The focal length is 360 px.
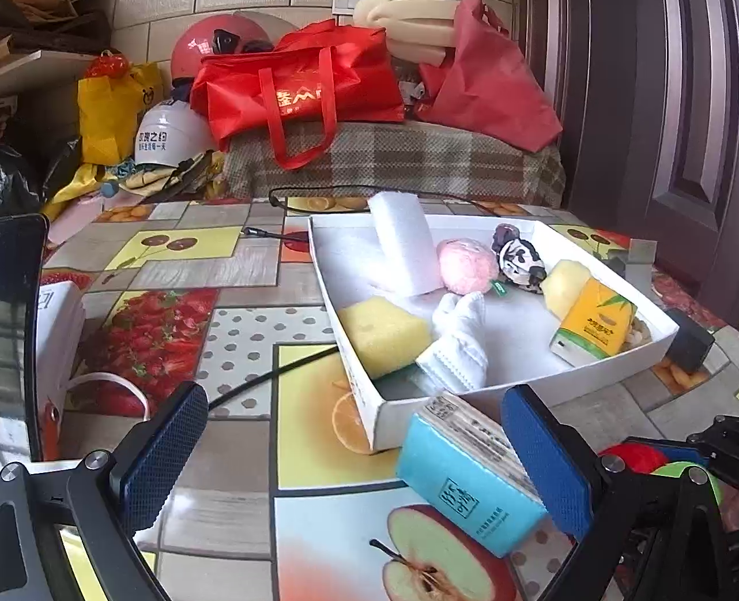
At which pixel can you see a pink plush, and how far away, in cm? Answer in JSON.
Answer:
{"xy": [464, 265], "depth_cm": 29.4}

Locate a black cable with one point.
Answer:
[283,370]

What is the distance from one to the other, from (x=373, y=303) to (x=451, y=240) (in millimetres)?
134

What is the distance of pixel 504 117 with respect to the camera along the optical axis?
1.990 ft

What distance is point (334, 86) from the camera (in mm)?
543

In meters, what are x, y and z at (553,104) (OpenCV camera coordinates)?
(0.466, -0.484, 0.704)

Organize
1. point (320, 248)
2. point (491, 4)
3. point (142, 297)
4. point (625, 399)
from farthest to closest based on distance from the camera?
point (491, 4)
point (320, 248)
point (142, 297)
point (625, 399)

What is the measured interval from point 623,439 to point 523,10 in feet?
3.53

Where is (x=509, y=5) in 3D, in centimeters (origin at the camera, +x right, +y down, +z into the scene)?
(45.1, -90.9, 75.6)

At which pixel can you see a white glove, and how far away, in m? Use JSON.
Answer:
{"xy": [459, 340], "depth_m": 0.201}

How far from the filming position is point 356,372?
18.1 cm

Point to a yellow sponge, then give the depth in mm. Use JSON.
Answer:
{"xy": [381, 334], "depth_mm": 197}

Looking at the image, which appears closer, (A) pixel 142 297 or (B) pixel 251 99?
(A) pixel 142 297

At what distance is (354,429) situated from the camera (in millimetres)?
193

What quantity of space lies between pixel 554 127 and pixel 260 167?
60.7 centimetres

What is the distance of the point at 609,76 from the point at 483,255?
0.73 metres

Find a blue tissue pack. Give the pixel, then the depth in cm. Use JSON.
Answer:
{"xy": [464, 473], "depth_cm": 12.8}

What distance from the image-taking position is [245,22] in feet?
1.92

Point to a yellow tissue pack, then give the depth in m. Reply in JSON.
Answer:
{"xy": [591, 323], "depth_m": 0.233}

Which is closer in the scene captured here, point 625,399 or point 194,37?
point 625,399

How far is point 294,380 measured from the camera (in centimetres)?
22.2

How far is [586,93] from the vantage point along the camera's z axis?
1.974ft

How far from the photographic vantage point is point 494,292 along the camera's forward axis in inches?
12.91
